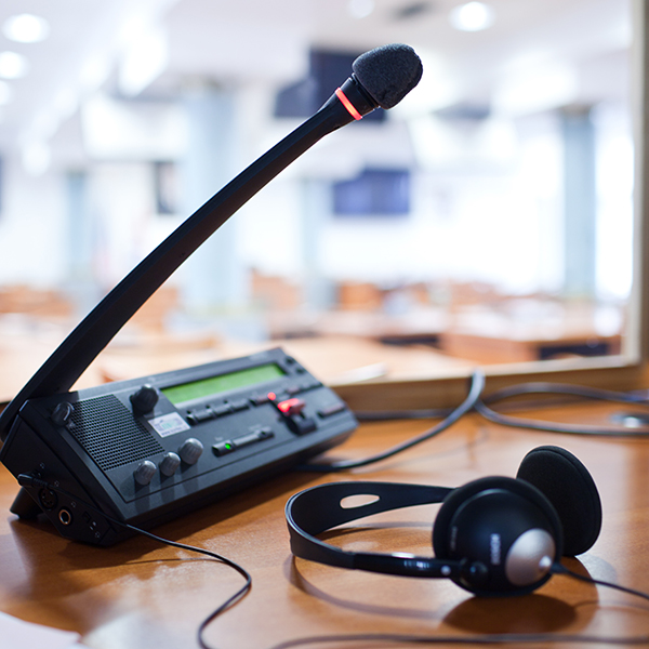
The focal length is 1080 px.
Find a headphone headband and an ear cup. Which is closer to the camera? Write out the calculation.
Headphone headband: pixel (333, 514), depth: about 69.7 cm
Ear cup: pixel (500, 534), depth: about 56.2 cm
Compare the depths: 56.2 < 69.7
Closer to the camera: ear cup
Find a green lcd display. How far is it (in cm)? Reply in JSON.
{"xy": [222, 383], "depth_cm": 80.2}
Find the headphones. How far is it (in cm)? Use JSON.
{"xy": [467, 524], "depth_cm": 57.1}
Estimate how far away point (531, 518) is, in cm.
56.9
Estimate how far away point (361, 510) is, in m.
0.708
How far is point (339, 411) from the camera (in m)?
0.860
